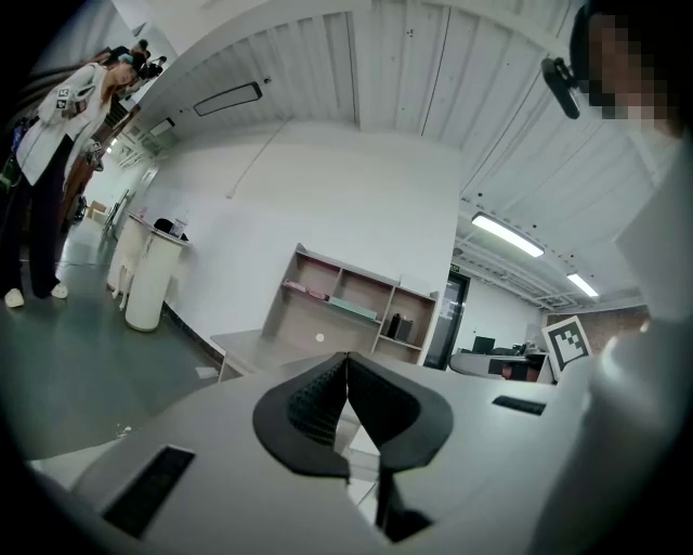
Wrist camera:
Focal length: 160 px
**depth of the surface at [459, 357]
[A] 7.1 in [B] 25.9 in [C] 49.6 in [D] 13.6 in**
A

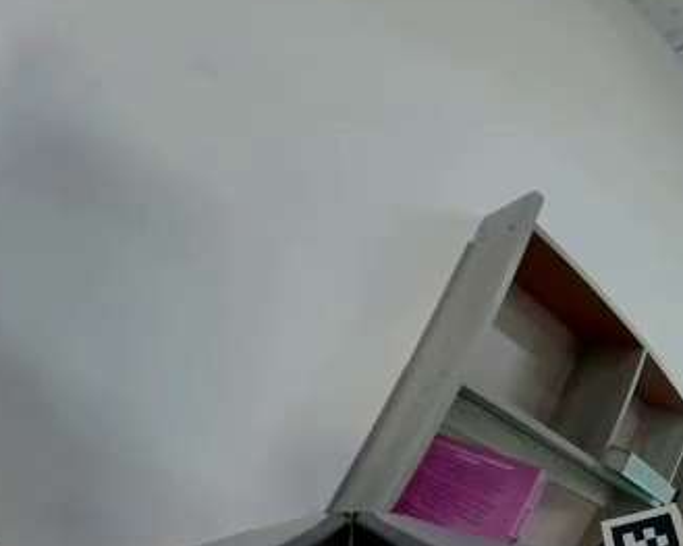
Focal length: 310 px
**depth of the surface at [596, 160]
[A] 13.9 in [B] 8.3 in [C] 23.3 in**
C

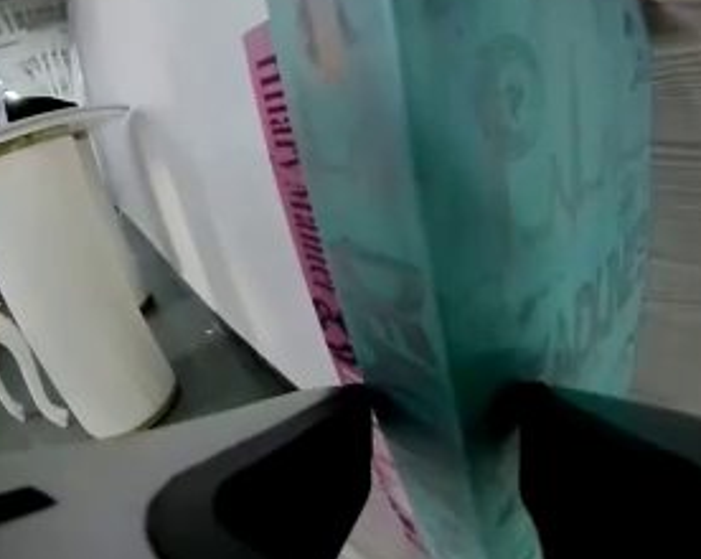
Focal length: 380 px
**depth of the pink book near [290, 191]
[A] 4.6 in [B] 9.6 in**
A

